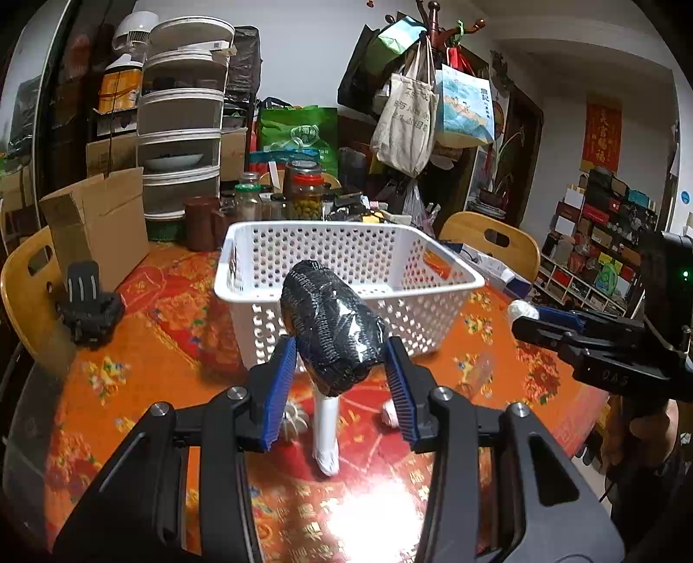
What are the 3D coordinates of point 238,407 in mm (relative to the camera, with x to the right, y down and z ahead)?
(-30, 39, 67)

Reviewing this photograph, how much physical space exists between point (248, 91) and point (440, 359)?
3.797 ft

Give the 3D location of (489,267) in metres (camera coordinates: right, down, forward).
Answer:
(0.522, -0.018, 0.822)

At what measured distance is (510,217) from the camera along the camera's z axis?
2.722 metres

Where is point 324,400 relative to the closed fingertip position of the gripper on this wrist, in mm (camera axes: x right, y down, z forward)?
(-12, 71, 72)

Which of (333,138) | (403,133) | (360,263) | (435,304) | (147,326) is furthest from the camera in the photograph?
(333,138)

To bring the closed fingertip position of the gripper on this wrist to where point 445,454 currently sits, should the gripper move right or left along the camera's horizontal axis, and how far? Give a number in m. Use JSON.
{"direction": "right", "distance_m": 0.025}

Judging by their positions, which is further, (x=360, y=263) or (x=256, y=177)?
(x=256, y=177)

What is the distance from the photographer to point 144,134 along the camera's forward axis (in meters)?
0.438

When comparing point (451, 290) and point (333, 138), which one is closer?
point (451, 290)

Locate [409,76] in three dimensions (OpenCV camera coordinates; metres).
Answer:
(0.276, -0.776, 0.814)

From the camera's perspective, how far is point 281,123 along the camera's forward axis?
1078 mm

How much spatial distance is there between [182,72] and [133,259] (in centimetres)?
47.5

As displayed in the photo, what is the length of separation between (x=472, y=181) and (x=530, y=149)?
122.3 cm

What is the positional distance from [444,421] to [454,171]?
1.393m

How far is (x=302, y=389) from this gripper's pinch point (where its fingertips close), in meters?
0.186

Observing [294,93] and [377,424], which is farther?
[294,93]

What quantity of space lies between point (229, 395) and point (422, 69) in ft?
3.878

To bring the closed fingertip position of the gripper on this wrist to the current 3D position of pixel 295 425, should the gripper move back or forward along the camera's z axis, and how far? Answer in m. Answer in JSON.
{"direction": "forward", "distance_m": 0.079}

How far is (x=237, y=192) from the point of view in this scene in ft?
1.729

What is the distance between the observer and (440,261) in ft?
1.246

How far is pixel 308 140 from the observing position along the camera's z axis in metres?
1.107

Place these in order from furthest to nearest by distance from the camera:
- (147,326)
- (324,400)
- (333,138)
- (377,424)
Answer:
(333,138) → (147,326) → (377,424) → (324,400)

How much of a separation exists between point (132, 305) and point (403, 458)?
451 mm

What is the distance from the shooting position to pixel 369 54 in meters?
0.774

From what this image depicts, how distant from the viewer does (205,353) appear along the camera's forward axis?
0.989 feet

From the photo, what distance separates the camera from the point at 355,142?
1339 millimetres
